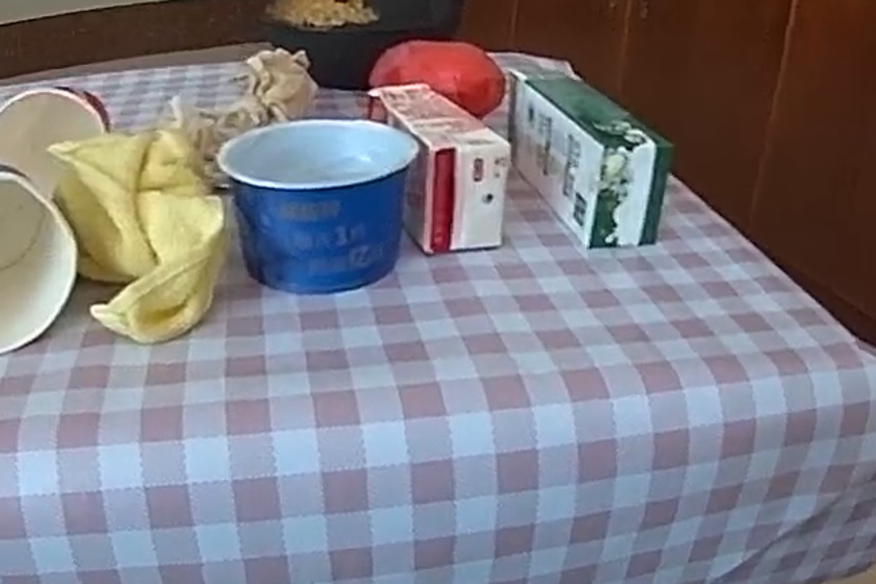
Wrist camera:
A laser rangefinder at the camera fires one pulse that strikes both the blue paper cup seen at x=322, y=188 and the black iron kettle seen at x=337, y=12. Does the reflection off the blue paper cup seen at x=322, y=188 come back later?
no
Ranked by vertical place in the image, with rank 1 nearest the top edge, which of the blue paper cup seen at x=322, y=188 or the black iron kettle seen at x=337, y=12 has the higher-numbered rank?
the blue paper cup
